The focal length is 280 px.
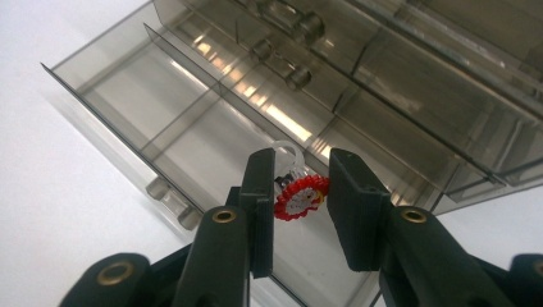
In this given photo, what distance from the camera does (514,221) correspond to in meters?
0.177

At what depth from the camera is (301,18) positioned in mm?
112

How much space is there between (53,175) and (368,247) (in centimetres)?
18.5

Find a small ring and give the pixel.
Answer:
[301, 197]

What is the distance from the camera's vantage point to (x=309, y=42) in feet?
0.370

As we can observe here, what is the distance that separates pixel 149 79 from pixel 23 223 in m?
0.114

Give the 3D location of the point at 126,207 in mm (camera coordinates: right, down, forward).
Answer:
(-85, 32, 163)

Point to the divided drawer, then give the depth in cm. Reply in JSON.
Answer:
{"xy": [159, 108], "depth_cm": 18.9}

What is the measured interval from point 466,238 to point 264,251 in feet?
0.538

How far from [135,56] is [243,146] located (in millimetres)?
108

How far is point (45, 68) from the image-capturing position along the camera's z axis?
187 millimetres

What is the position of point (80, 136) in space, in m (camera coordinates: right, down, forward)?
(-0.123, -0.012, 0.178)

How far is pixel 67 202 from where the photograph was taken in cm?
16.2

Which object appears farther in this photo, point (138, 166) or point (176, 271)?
point (138, 166)

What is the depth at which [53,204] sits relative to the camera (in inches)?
6.36

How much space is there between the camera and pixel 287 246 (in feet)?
0.531

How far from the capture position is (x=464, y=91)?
9.4cm

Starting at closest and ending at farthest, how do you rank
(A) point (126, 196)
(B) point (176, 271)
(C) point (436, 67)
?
(B) point (176, 271)
(C) point (436, 67)
(A) point (126, 196)

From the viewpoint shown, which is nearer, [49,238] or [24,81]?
[49,238]
